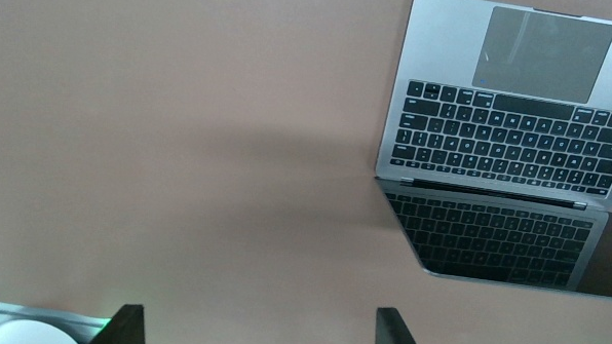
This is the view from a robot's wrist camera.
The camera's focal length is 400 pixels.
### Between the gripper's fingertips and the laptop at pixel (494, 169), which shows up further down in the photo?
the gripper's fingertips

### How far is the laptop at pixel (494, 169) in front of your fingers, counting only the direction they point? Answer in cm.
31

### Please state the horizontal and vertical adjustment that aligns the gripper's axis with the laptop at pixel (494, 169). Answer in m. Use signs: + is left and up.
(-0.26, 0.03)

